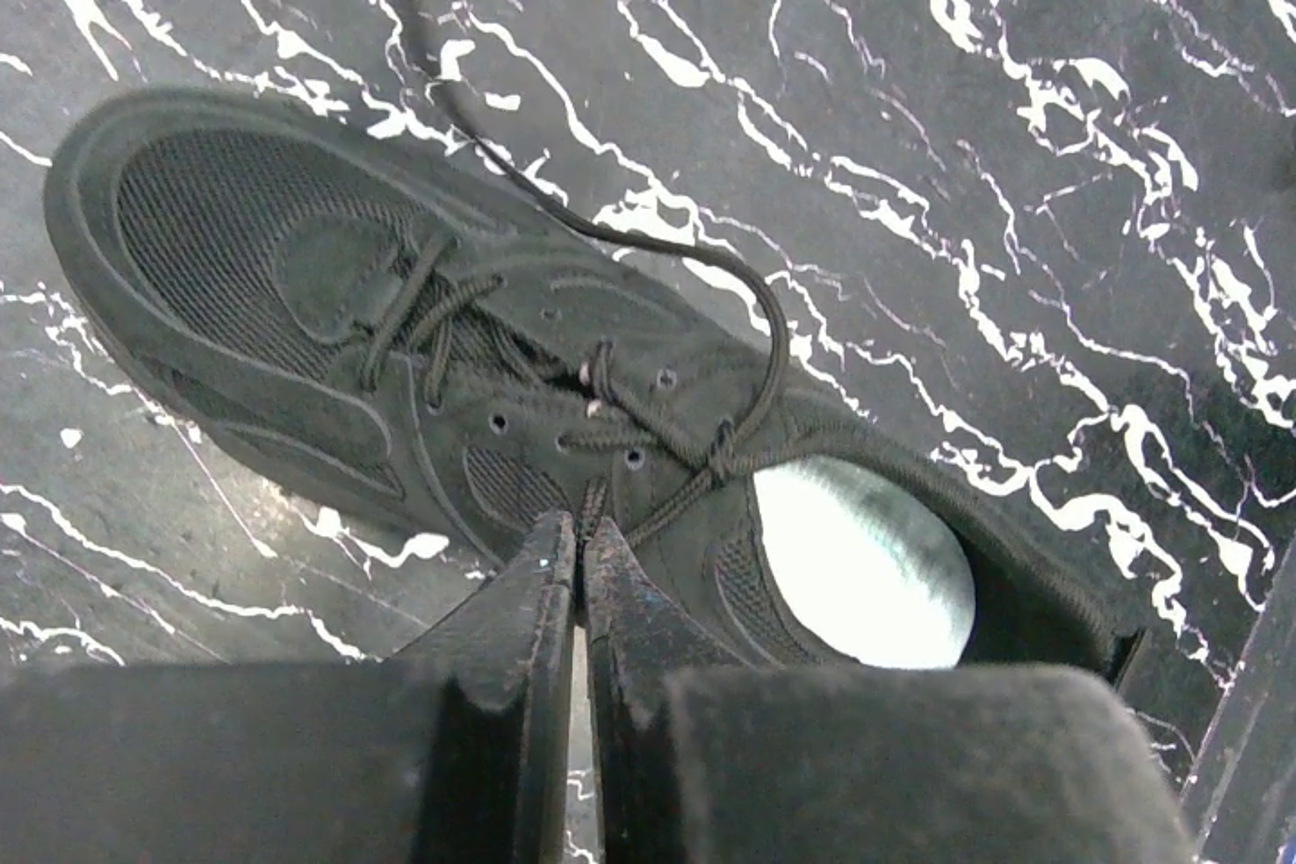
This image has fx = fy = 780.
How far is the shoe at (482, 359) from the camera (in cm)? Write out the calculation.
Real span ≈ 24.4 cm
Edges: (46, 201), (1066, 571)
Span in the image = sqrt((1066 - 46)^2 + (571 - 201)^2) = 1085 px
Distance = focal length * real span / span in the image = 780 * 24.4 / 1085 = 17.5 cm
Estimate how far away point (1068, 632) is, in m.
0.17
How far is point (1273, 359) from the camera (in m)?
0.34
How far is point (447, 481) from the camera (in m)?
0.18
